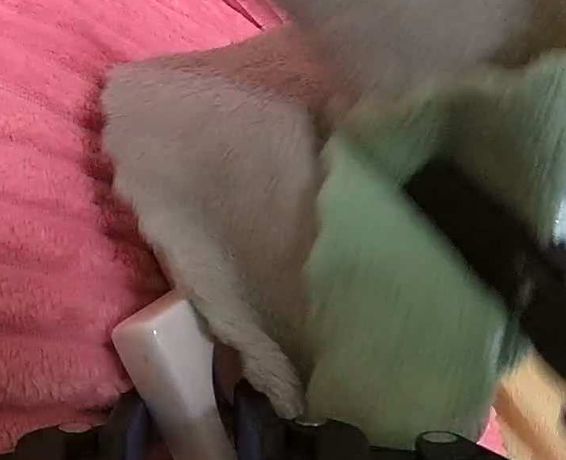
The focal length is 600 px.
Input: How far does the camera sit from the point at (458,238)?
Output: 5.2 inches
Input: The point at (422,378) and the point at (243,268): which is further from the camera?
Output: The point at (243,268)
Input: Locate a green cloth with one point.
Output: (375,187)
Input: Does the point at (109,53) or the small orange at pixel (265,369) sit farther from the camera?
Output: No small orange in view
